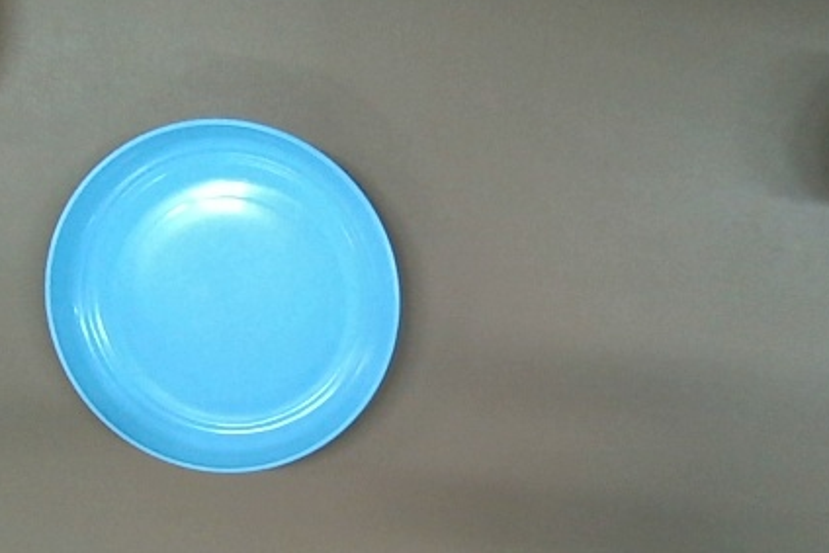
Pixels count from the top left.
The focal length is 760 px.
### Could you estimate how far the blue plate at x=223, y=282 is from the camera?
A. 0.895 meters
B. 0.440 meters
B

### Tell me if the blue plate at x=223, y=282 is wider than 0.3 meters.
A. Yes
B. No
B

